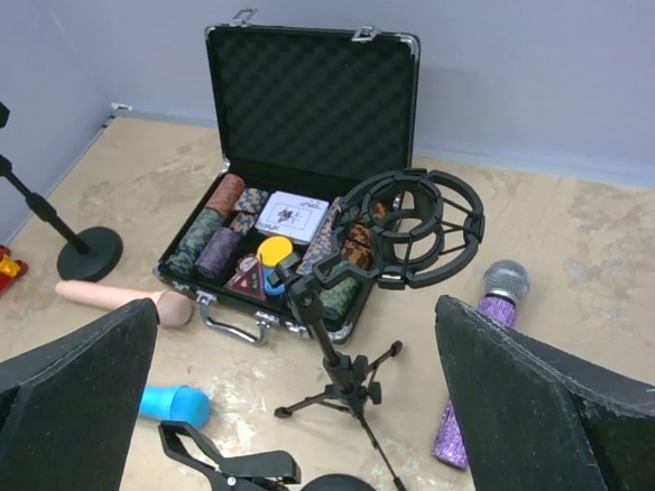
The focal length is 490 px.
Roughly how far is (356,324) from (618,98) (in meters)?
0.41

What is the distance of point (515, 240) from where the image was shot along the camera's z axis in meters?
0.64

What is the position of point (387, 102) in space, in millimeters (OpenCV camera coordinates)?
(73, -177, 609)

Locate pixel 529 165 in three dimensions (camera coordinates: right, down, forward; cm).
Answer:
(28.3, -11.3, 70.3)

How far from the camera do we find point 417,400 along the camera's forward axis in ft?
1.77

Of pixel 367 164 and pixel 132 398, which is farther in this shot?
pixel 367 164

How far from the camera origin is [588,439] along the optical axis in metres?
0.07

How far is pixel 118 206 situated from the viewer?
82.1 centimetres

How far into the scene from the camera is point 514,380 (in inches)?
3.84

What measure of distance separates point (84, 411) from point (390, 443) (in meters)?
0.47

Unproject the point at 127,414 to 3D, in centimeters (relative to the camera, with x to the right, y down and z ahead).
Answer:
(-5.2, 4.4, 12.2)

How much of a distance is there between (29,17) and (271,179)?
0.55 meters

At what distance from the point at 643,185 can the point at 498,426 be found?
0.67 metres

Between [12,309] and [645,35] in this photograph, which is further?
[12,309]

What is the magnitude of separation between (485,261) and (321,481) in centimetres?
32.8

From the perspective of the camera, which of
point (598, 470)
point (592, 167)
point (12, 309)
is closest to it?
point (598, 470)

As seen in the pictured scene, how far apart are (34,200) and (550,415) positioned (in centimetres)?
71.7

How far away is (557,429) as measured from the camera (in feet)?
0.27

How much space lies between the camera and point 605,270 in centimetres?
59.0

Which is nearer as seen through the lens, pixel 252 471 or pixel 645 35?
pixel 252 471

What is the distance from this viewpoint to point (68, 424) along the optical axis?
9.1cm

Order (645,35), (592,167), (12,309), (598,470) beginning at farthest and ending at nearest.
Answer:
1. (12,309)
2. (592,167)
3. (645,35)
4. (598,470)

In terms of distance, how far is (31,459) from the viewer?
0.255ft
